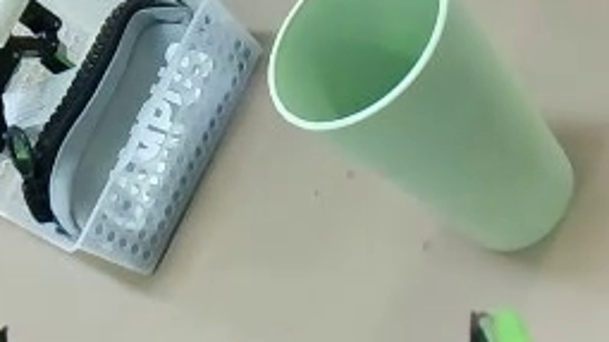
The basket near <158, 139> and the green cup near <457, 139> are 28.4 cm apart.
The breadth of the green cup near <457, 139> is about 7.0 cm.
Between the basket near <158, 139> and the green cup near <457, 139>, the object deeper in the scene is the basket.
